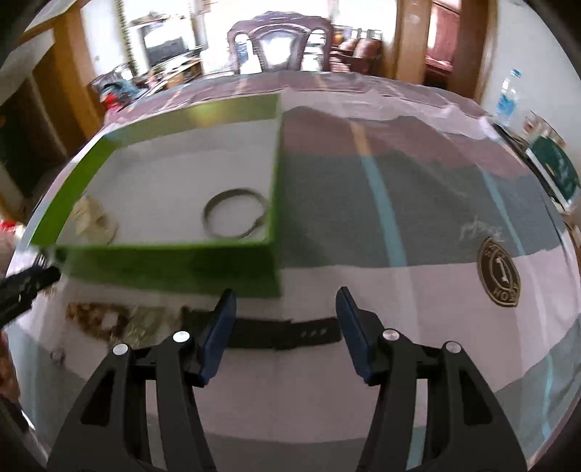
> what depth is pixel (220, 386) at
12.4 centimeters
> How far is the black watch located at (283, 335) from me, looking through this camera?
13.8 centimeters
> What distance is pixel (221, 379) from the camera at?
12.7 centimeters
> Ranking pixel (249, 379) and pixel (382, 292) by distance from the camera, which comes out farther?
pixel (382, 292)
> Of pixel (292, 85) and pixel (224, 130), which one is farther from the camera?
pixel (292, 85)
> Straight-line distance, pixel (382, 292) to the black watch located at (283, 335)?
8.2 centimeters
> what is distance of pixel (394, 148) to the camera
26.0 centimeters
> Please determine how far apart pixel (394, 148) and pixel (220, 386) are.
32.2 centimeters
